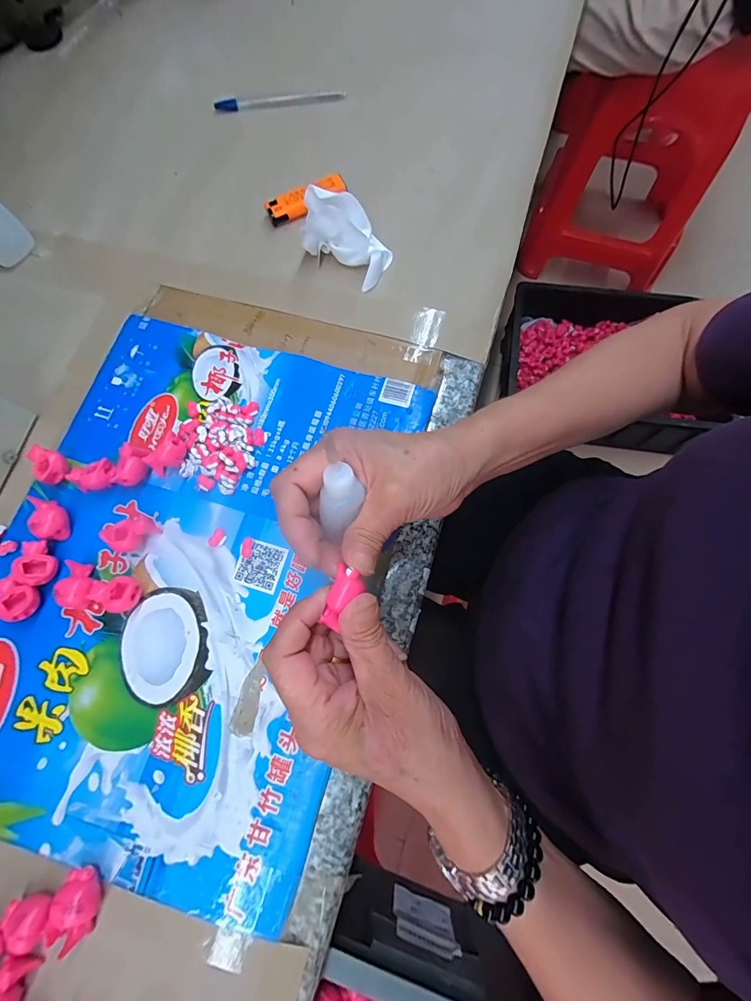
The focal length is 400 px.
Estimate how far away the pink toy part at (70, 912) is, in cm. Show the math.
Opposite edges: (89, 866), (59, 959)
Physical size parallel to the image plane ≈ 5.9 cm
Size in pixels = √((89 − 59)² + (959 − 866)²) = 98 px
Distance = focal length × physical size / size in pixels = 400 × 5.9 / 98 = 24.1 cm
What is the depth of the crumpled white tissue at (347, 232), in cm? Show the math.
Opposite edges: (305, 198), (392, 262)
Physical size parallel to the image plane ≈ 9.6 cm
Size in pixels = √((392 − 305)² + (262 − 198)²) = 108 px
Distance = focal length × physical size / size in pixels = 400 × 9.6 / 108 = 35.6 cm
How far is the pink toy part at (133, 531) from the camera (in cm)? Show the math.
Opposite edges: (103, 541), (155, 523)
Physical size parallel to the image plane ≈ 4.2 cm
Size in pixels = √((155 − 103)² + (541 − 523)²) = 55 px
Distance = focal length × physical size / size in pixels = 400 × 4.2 / 55 = 30.5 cm
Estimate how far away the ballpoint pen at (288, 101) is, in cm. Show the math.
Opposite edges: (213, 107), (346, 95)
Physical size parallel to the image plane ≈ 14.7 cm
Size in pixels = √((346 − 213)² + (107 − 95)²) = 134 px
Distance = focal length × physical size / size in pixels = 400 × 14.7 / 134 = 43.9 cm
